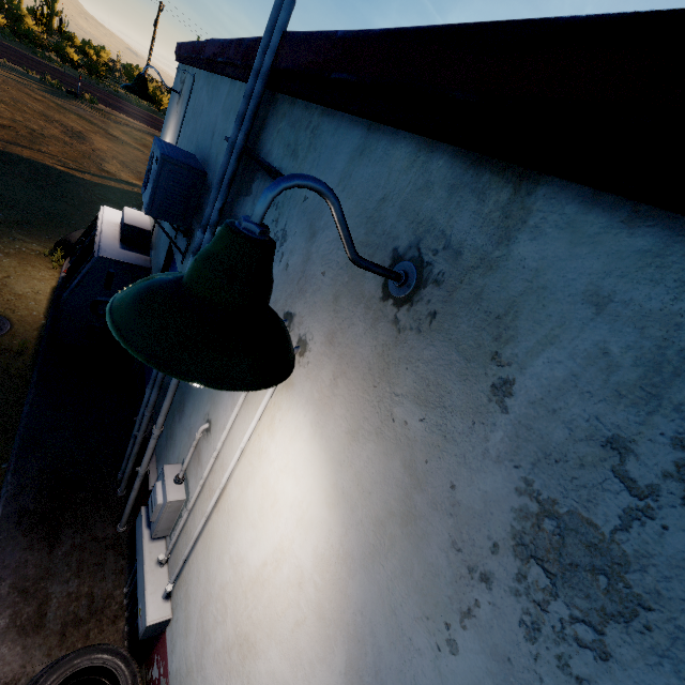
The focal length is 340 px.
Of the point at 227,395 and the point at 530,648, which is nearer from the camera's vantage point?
the point at 530,648

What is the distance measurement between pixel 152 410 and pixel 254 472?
6.58 feet

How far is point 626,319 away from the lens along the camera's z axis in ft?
2.07

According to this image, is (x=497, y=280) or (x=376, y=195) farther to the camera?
(x=376, y=195)

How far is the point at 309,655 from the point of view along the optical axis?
1.16m

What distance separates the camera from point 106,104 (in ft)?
75.5

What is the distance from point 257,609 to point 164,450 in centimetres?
192

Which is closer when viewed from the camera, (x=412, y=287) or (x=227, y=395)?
(x=412, y=287)

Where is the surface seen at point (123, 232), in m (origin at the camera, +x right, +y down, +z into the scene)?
(-3.15, -1.58, 4.92)

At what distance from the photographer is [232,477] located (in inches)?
71.7

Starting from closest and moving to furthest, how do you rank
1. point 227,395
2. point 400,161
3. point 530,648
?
point 530,648 → point 400,161 → point 227,395

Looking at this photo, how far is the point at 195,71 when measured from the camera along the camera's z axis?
4512mm

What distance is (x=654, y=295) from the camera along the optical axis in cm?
61

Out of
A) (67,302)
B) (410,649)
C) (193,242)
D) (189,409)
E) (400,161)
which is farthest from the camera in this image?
(67,302)

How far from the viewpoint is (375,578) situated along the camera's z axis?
0.99 m

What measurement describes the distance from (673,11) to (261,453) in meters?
1.77

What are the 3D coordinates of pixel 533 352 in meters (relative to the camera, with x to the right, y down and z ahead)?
(0.42, 0.02, 0.75)

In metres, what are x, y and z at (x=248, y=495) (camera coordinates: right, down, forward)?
(-0.45, 0.74, 1.66)

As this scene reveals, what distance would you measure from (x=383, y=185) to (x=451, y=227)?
0.38 meters

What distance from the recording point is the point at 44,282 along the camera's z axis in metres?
5.92

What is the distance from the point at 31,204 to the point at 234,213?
9003 millimetres

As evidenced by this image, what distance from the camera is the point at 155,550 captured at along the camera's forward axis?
2.46 metres

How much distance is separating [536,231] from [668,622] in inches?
29.0
